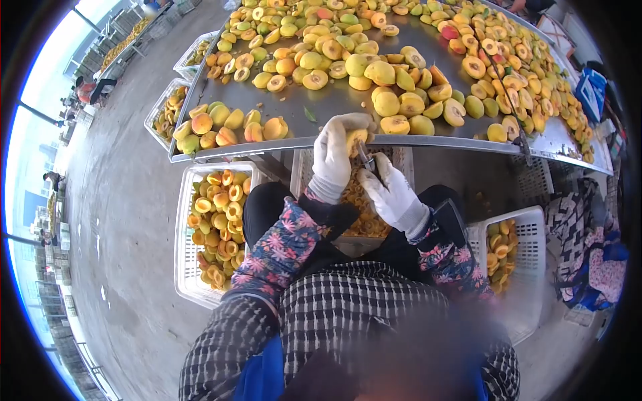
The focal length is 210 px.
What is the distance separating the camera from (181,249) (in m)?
0.662

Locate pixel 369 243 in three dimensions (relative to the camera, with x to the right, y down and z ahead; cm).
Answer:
(19.3, 18.2, 78.2)

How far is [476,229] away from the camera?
1.716ft

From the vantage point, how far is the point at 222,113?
0.493 m

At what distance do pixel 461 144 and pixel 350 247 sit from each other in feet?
1.883

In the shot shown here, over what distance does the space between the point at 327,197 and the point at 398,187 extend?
0.342ft

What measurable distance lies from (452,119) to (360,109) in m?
0.246

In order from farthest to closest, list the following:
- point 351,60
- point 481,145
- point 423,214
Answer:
point 351,60, point 481,145, point 423,214

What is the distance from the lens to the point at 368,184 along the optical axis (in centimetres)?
29.0

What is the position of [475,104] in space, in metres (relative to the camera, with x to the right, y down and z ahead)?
(0.414, -0.249, 0.392)

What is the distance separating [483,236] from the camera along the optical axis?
1.536ft

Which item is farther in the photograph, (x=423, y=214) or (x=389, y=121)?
(x=389, y=121)

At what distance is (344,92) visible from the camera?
1.756 ft

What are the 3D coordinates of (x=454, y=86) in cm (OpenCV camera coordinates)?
(39.3, -32.5, 44.6)

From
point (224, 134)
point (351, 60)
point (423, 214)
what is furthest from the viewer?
point (224, 134)

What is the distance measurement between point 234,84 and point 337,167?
0.560 meters

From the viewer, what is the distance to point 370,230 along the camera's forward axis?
2.437ft

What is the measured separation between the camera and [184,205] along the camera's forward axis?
2.284 feet

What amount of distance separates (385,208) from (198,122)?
492 millimetres

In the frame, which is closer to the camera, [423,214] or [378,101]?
[423,214]

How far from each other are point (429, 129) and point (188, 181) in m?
0.849

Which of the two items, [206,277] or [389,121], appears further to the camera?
[206,277]

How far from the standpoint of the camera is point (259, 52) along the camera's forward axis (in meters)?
0.563
